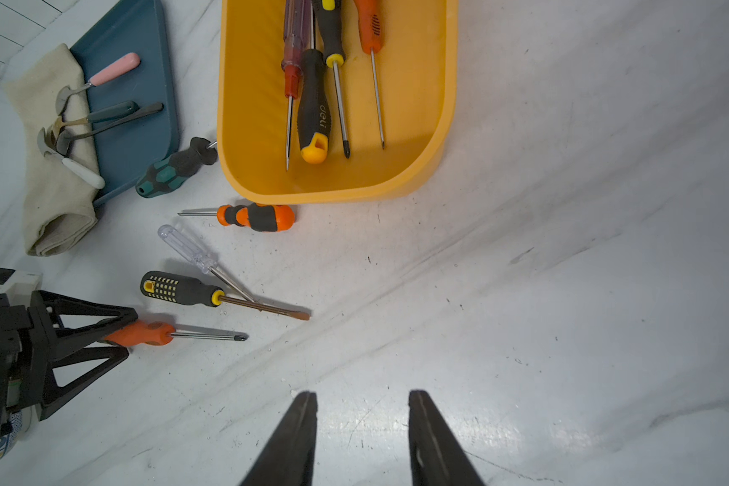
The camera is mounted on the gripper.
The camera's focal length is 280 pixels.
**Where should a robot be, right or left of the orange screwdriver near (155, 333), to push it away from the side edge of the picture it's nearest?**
left

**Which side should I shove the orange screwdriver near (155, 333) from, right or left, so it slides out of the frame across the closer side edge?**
right

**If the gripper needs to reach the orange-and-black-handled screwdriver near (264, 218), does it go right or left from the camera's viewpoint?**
left

